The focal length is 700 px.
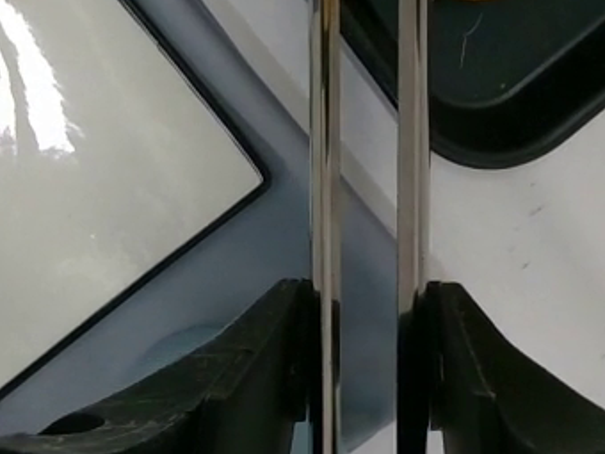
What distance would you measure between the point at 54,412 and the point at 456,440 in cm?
18.3

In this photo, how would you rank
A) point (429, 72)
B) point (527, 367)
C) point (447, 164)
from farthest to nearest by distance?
point (447, 164), point (429, 72), point (527, 367)

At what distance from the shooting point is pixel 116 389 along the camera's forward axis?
0.25 metres

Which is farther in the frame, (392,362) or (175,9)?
(392,362)

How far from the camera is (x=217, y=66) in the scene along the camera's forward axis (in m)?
0.21

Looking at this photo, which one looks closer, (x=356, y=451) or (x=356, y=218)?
(x=356, y=218)

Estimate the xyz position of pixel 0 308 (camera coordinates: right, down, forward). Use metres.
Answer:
(-0.089, 0.024, 0.223)

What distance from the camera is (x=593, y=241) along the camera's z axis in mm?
269

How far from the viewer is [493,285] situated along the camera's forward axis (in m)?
0.27

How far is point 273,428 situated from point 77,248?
0.12 meters

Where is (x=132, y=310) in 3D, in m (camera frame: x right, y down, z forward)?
(-0.054, 0.027, 0.237)

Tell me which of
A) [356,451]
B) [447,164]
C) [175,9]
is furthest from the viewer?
[356,451]

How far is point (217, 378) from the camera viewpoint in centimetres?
9.5

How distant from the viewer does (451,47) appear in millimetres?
230

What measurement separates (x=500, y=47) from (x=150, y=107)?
0.388 feet

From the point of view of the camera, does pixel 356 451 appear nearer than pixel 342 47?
No

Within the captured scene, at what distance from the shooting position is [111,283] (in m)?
0.22

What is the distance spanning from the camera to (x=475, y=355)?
0.324 ft

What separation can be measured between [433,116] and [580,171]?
0.07 metres

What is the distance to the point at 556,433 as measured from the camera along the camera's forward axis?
7.0cm

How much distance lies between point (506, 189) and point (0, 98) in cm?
16.8

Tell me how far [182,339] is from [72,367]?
36 mm

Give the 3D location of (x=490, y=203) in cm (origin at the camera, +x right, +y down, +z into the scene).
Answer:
(7.0, -0.9, 25.5)
